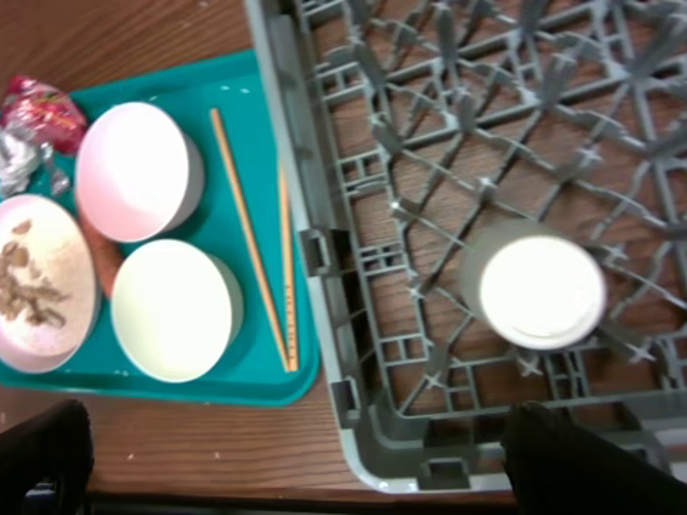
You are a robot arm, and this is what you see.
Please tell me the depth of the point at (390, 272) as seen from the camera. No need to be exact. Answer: 0.37 meters
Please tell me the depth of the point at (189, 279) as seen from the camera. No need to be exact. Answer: 0.38 meters
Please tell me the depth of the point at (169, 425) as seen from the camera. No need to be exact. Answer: 0.44 meters
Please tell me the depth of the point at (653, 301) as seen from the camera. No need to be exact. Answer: 0.32 meters
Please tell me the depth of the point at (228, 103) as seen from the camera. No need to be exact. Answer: 0.41 meters
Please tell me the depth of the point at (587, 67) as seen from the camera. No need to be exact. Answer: 0.33 meters
